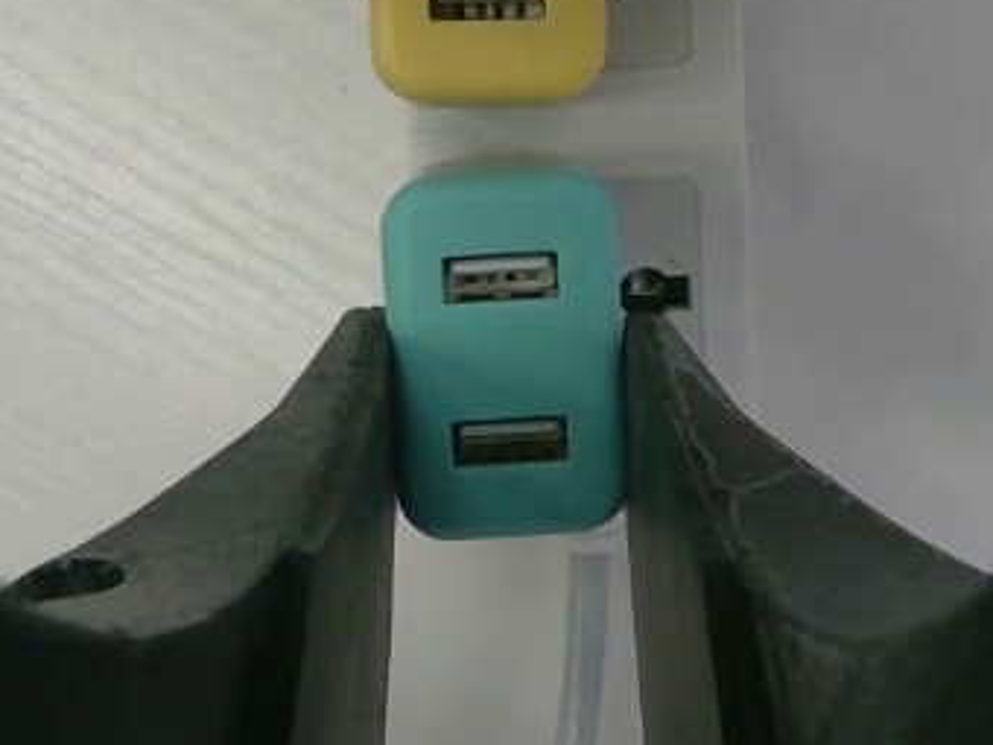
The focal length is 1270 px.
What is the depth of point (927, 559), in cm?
7.9
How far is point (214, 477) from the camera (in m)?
0.094
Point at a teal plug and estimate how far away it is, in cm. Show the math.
Position in the image: (495, 232)
Edges: (496, 164), (512, 532)
Span in pixels = √((512 - 496)² + (532 - 164)²) = 368 px
True span ≈ 4.0 cm
Distance from the camera = focal length · true span / span in pixels = 1270 · 4.0 / 368 = 13.8 cm
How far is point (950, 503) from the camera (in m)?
0.216
